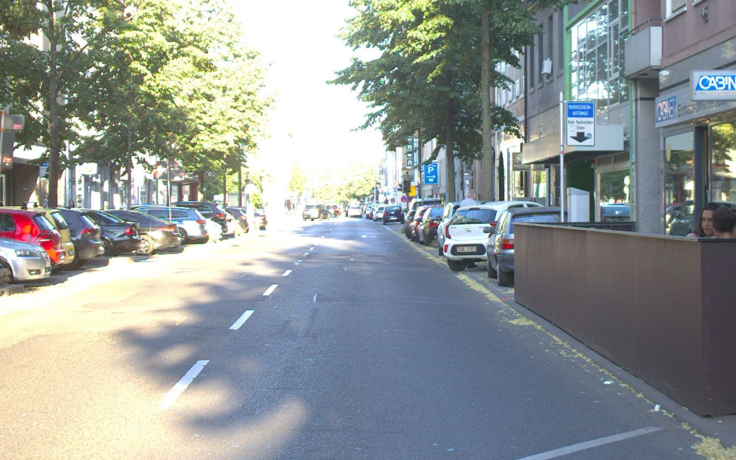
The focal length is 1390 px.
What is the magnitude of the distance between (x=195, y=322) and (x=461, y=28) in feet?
60.2

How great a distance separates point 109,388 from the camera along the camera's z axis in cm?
1113

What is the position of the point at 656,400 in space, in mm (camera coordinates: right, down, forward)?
(2314, 1356, 11149)

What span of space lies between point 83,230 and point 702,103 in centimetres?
1404

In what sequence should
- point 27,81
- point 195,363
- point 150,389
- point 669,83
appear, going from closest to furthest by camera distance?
point 150,389 < point 195,363 < point 669,83 < point 27,81

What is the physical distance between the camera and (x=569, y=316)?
16845mm

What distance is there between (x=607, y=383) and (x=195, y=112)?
35296 millimetres

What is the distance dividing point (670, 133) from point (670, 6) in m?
2.96

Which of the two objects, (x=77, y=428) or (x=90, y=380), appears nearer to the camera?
(x=77, y=428)

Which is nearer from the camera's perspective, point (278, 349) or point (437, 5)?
point (278, 349)

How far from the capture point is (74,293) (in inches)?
932

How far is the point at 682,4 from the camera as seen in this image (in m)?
29.6

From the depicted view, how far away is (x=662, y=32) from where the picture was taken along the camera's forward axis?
3001 cm

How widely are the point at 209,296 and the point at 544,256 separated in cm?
569

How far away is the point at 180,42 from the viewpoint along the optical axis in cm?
3455

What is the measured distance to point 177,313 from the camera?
18.4 meters

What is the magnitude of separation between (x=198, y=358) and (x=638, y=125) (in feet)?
74.8

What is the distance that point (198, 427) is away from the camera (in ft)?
29.9

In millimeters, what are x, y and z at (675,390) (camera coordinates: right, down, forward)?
(2425, 1259, 10979)

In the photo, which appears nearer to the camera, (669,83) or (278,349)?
(278,349)

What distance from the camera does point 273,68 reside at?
67.7m

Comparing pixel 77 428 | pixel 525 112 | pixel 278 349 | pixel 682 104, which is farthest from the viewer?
pixel 525 112

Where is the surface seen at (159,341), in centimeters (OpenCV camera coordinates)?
(-221, 117, 1470)
